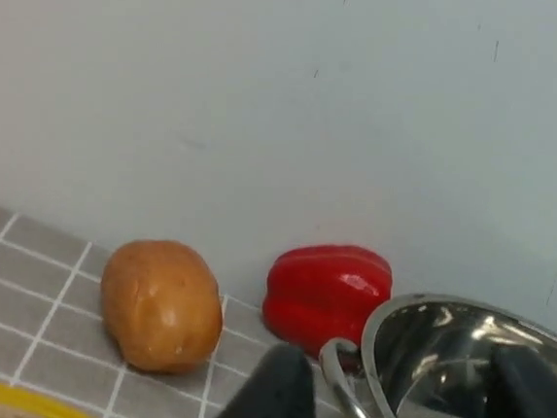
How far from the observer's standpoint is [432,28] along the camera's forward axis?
0.546 m

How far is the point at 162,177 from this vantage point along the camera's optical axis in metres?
0.591

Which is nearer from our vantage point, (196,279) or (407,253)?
(196,279)

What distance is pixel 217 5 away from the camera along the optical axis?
54.2 centimetres

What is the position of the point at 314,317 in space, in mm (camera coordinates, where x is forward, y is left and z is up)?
(568, -23, -70)

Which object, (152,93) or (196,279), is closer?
(196,279)

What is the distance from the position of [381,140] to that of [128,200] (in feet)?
0.564

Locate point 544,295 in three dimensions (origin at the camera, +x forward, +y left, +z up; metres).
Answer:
(0.629, -0.195, -0.064)

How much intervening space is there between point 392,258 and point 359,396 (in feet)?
0.589

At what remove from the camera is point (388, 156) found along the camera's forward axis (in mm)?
583

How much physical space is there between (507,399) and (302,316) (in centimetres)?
47.5

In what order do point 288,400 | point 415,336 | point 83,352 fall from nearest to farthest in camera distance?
1. point 288,400
2. point 83,352
3. point 415,336

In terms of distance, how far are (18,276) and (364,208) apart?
221mm

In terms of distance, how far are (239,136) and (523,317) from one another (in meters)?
0.230

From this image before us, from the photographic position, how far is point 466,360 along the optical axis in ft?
1.889

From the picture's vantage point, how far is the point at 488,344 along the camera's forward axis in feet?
1.899

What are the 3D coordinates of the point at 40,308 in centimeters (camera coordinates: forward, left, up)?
(51.2, 13.1, -5.5)

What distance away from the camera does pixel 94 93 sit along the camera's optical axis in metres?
0.567

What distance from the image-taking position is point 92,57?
558 mm

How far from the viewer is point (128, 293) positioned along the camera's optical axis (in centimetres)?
48.8

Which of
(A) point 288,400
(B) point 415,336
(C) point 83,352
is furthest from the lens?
(B) point 415,336

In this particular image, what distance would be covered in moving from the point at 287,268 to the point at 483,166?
0.150 metres
